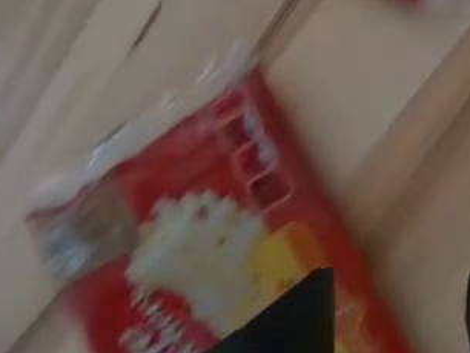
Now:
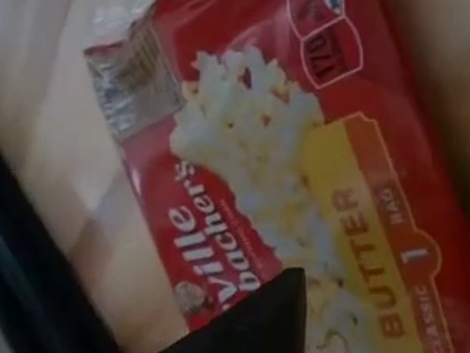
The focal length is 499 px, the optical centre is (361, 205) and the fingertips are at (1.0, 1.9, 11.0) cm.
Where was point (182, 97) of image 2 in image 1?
[138, 237]
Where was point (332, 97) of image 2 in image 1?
[273, 216]
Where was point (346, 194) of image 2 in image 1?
[292, 279]
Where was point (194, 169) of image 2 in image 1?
[149, 293]
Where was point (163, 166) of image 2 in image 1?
[116, 297]
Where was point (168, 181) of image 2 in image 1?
[121, 309]
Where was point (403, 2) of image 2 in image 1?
[311, 154]
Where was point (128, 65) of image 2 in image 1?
[82, 219]
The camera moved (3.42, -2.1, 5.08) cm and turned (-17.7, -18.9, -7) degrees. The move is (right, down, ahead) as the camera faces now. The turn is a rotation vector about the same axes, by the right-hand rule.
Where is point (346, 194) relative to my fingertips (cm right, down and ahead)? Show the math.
Match in image 1: (292, 279)
Lens distortion: small
Corrected for the turn = (292, 279) rotated by (17.7, 18.9, 7) degrees = (460, 124)
Disparity in x = 460 - 346 = 114 px
Pixels from centre = 460 - 361 = 99 px
Depth = (focal length * move right - pixels from centre * move ahead) / disparity = (499 * 3.42 - 99 * 5.08) / 114 = (1706.58 - 502.92) / 114 = 1203.66 / 114 = 10.6 cm
Right of the camera = (x - centre x) * depth / focal length = (346 - 361) * 10.6 / 499 = -0.3 cm
Down from the camera = (y - centre y) * depth / focal length = (194 - 205) * 10.6 / 499 = -0.2 cm
Offset = (right, down, depth) - fingertips = (-0.3, -0.2, 10.6) - (1.0, 1.9, 11.0) = (-1.3, -2.1, -0.4) cm
Between the fingers? no
